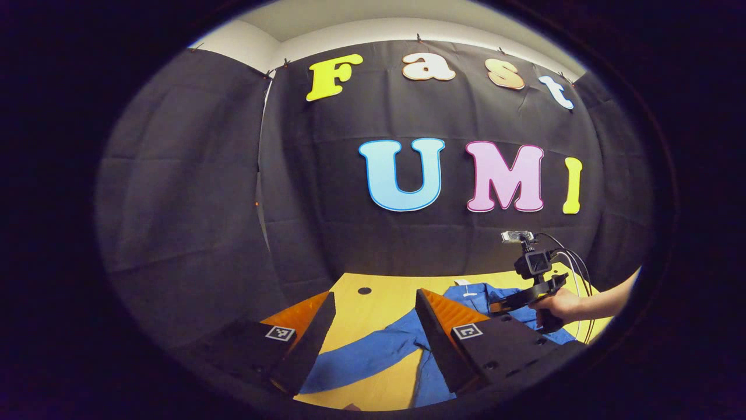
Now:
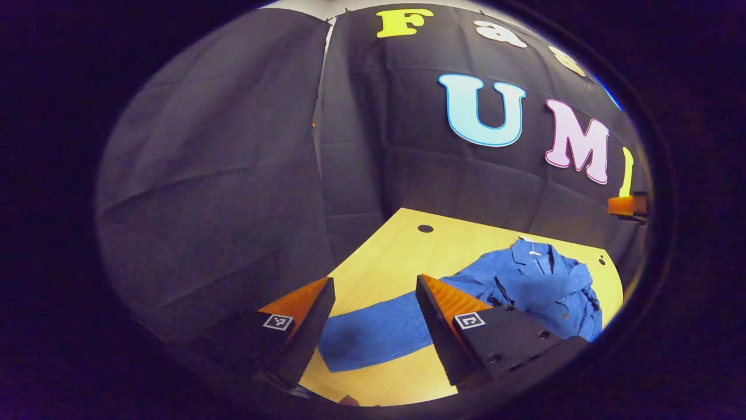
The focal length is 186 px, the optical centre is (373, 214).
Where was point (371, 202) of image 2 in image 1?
[317, 271]
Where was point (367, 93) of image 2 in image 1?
[299, 171]
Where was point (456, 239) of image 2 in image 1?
[391, 296]
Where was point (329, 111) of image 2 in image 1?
[269, 190]
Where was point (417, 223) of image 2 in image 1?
[358, 287]
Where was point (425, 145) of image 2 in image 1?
[353, 217]
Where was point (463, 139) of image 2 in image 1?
[385, 209]
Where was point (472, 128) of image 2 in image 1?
[392, 197]
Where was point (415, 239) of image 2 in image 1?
[355, 301]
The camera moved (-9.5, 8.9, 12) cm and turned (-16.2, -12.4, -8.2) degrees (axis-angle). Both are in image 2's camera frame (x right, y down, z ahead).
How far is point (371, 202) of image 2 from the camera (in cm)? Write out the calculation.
In image 1: (317, 271)
Lens distortion: too large to triangulate
Estimated depth: about 86.4 cm
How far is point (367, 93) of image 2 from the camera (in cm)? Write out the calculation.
In image 1: (299, 171)
Lens distortion: too large to triangulate
Estimated depth: about 60.2 cm
